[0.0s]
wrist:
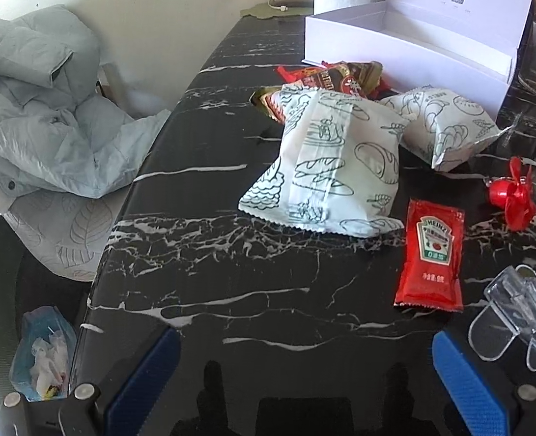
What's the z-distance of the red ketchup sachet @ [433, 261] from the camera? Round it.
6 inches
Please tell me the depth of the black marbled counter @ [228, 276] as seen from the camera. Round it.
6 inches
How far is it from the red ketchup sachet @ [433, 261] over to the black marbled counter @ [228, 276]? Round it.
4 inches
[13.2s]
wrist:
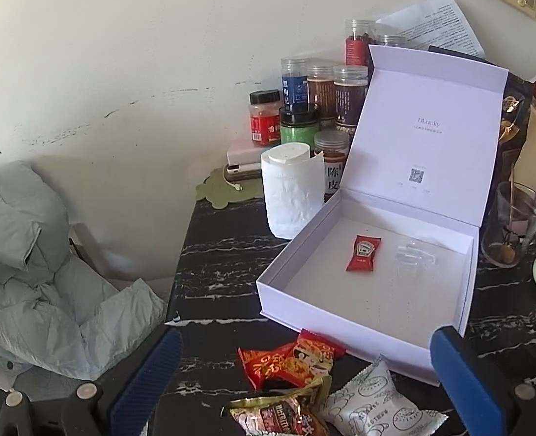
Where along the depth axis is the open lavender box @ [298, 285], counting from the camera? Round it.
15 inches
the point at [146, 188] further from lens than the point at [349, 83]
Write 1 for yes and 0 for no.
1
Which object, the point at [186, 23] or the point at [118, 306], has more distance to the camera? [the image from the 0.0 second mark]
the point at [186, 23]
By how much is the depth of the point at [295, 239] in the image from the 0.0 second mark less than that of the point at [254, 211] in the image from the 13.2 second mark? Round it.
14 inches
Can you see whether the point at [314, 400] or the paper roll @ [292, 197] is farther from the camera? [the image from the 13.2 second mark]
the paper roll @ [292, 197]
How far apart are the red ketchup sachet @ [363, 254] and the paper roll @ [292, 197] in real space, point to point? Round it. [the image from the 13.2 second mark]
5 inches
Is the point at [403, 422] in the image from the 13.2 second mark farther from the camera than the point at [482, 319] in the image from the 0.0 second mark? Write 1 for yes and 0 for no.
1
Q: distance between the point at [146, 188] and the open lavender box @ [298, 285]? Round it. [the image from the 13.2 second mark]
20 inches
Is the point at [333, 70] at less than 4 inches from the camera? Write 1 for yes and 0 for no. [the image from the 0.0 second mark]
0
